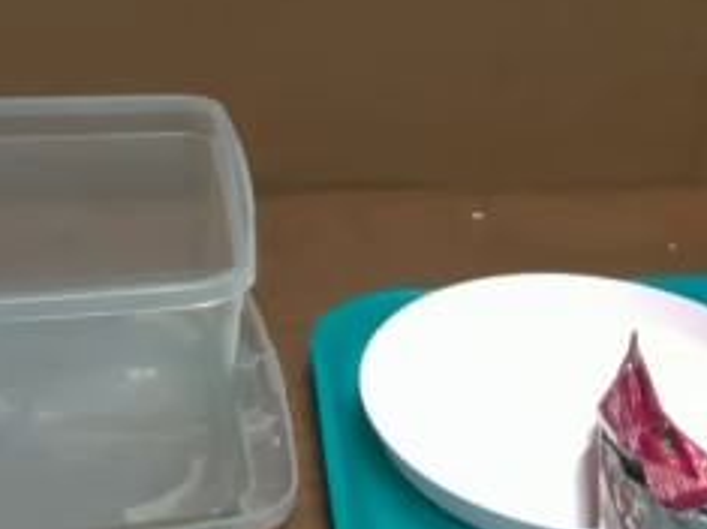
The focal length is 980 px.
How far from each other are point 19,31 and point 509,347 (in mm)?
328

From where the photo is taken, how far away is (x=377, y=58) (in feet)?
1.945

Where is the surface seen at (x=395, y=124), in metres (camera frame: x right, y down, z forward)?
(0.027, -0.086, 0.614)

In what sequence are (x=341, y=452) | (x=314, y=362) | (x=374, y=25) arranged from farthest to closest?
(x=374, y=25) > (x=314, y=362) > (x=341, y=452)

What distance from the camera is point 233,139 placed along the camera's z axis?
393mm

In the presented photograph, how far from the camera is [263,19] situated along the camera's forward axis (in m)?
0.576

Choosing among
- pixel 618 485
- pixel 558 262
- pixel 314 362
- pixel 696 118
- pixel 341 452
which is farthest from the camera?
pixel 696 118

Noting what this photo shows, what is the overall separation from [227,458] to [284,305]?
0.151 metres

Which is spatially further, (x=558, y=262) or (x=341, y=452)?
(x=558, y=262)

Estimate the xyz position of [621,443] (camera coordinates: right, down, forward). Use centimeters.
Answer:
(9.0, 6.0, 32.1)

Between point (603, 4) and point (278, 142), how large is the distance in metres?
0.214

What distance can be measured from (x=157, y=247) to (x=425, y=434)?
15.2 cm

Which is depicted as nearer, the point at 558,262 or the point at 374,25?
the point at 558,262

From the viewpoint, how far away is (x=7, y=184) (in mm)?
443

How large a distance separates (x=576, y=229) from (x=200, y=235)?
25.0 centimetres

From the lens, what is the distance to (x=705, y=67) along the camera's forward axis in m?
0.617

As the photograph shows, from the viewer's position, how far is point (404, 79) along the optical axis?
0.601m

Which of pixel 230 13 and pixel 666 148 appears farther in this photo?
pixel 666 148

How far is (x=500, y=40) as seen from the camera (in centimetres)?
59.5

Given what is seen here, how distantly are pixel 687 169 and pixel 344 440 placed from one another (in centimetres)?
37.0

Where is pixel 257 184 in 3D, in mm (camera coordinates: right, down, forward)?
(-59, -49, 622)

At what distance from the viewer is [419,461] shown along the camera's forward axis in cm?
37.4

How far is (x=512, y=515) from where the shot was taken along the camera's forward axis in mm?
330
